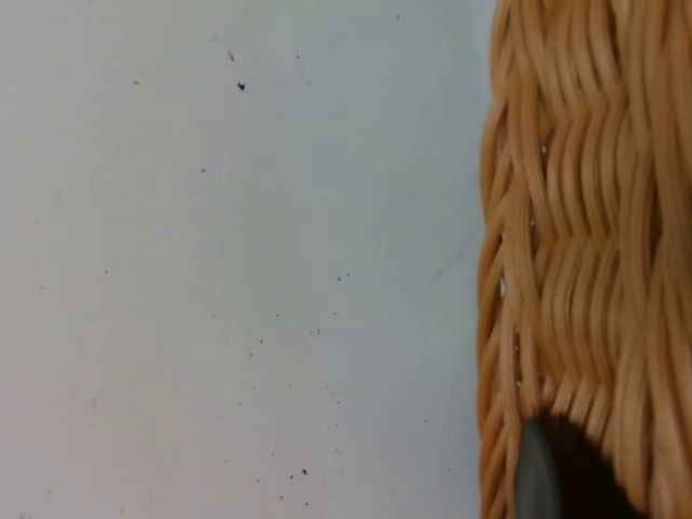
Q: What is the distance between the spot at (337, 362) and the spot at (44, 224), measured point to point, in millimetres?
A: It comes to 111 mm.
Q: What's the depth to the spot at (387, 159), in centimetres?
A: Maybe 26.3 cm.
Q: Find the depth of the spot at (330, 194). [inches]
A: I'd say 9.9 in.
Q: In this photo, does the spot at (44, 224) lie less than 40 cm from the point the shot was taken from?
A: Yes
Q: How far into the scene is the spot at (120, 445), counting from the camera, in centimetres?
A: It's roughly 21.0 cm from the lens.
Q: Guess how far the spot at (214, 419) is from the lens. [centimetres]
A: It's roughly 22.5 cm from the lens.
